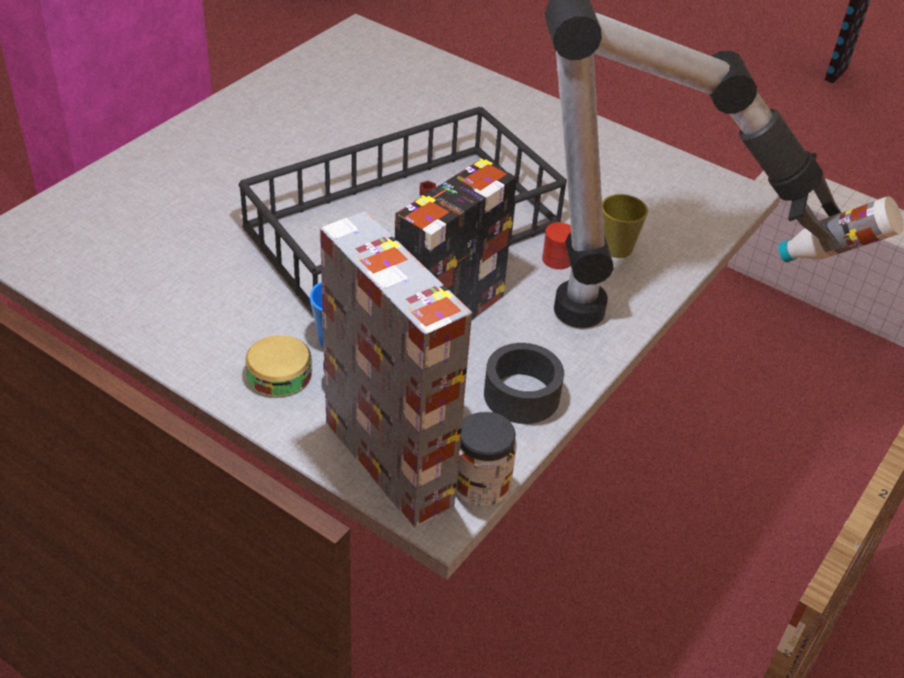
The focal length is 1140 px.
Euclidean distance the cup located at [622, 222] to the box located at [393, 365] (feet)	2
Euclidean distance the can located at [278, 365] to the jar located at [485, 458] (feet)	1
Euclidean distance the point at [721, 93] to the point at [790, 246] (feet)	1
Euclidean distance the point at [340, 192] to the point at [418, 455] (feet)	2
Euclidean distance the point at [473, 230] to the point at [492, 424] (feet)	1
depth reading for the cup located at [622, 222] (feet)	5
nearer item, the point at [473, 230] vs the box located at [393, 365]	box located at [393, 365]
